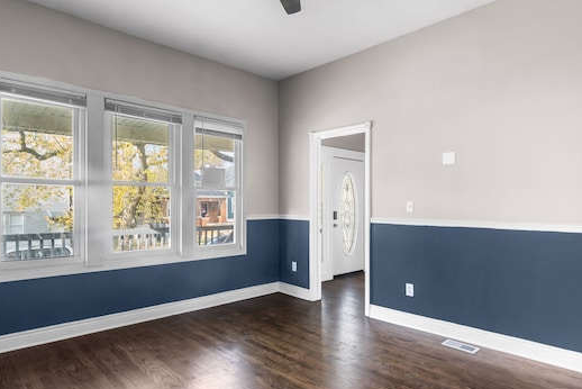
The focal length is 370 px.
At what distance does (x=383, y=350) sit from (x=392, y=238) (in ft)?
3.81

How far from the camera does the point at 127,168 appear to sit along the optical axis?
158 inches

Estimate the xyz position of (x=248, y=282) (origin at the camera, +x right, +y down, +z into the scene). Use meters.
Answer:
(-0.56, 1.17, 5.05)

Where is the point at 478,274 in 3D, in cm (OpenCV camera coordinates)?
(170, 72, 338)

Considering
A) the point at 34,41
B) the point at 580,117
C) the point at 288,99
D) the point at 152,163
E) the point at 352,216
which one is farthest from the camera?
the point at 352,216

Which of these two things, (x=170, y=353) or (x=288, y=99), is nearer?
(x=170, y=353)

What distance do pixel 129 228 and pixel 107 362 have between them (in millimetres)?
1384

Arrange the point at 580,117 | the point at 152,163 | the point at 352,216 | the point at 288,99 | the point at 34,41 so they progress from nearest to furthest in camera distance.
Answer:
1. the point at 580,117
2. the point at 34,41
3. the point at 152,163
4. the point at 288,99
5. the point at 352,216

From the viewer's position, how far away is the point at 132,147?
13.3 feet

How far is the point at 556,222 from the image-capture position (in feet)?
9.66

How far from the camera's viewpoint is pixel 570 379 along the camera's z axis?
275 cm

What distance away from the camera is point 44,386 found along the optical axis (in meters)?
2.74

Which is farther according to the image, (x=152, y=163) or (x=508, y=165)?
(x=152, y=163)

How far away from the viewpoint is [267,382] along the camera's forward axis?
109 inches

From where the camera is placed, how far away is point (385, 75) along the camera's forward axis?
4044 millimetres

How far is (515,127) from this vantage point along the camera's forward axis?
3.14 m

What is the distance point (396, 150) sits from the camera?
3.98 meters

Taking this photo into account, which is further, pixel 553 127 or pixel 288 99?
pixel 288 99

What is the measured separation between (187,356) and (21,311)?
4.92ft

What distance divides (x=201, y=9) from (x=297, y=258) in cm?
323

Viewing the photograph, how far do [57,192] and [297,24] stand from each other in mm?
2833

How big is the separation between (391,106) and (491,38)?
1.12m

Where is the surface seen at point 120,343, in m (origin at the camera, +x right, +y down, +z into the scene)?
(-1.54, 1.35, 3.48)
